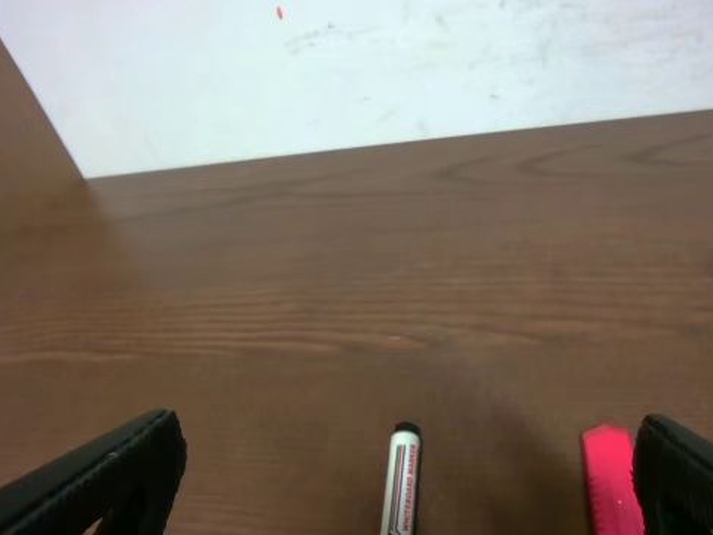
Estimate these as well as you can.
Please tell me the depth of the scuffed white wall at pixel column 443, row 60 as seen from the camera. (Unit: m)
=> About 0.528 meters
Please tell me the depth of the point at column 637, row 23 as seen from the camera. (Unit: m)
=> About 0.468 meters
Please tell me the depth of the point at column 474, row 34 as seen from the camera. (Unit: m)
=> About 0.506 meters
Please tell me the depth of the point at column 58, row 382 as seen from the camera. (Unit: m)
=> About 0.379 meters
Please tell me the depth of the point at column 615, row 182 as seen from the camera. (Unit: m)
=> About 0.432 meters
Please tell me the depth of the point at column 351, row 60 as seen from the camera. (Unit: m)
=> About 0.548 meters
